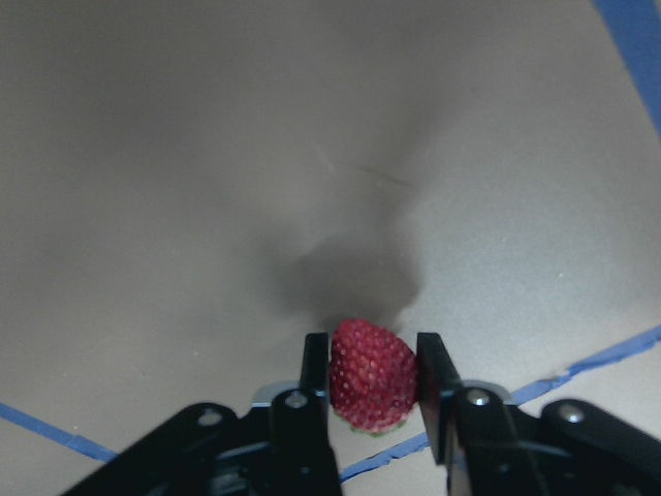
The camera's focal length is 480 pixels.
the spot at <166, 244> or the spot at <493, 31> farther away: the spot at <166, 244>
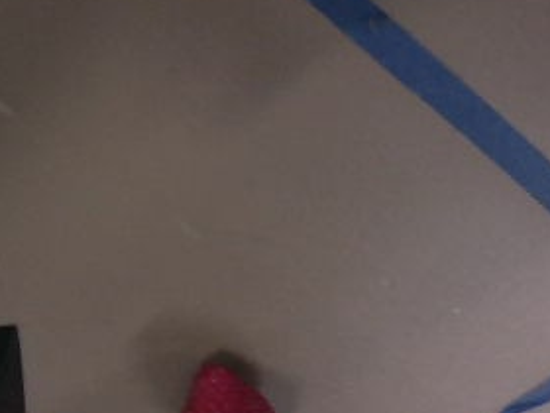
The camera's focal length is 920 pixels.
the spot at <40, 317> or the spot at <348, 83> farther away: the spot at <40, 317>
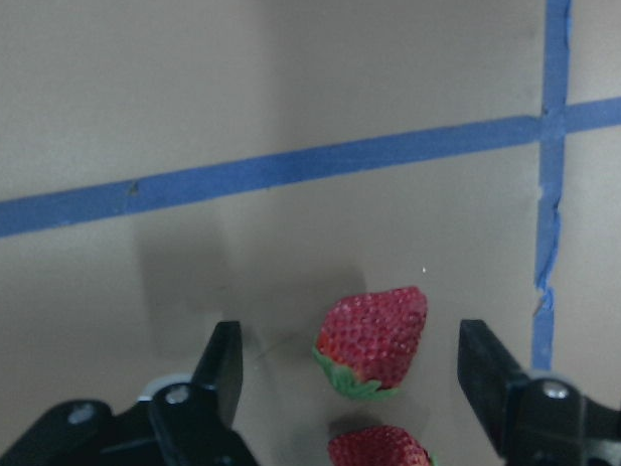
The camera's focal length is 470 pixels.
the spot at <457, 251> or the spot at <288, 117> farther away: the spot at <457, 251>
